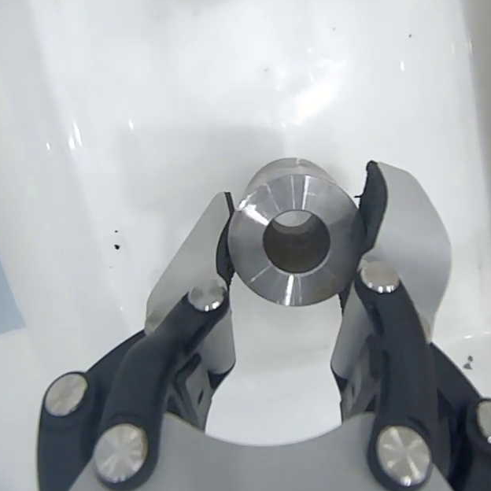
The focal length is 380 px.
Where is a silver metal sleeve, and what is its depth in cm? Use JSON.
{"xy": [293, 256], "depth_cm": 10.9}
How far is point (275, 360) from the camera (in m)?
0.17
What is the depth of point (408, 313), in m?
0.08
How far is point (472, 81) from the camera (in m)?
0.15
